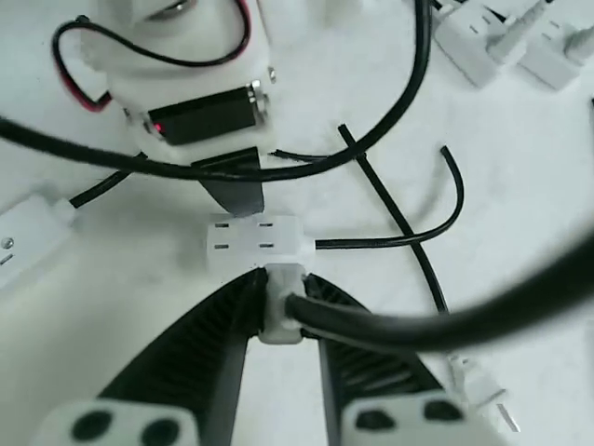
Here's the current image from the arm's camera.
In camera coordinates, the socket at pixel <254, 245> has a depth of 21.6 cm.
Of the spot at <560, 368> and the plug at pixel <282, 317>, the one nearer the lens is the plug at pixel <282, 317>.
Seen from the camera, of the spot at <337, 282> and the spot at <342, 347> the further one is the spot at <337, 282>.
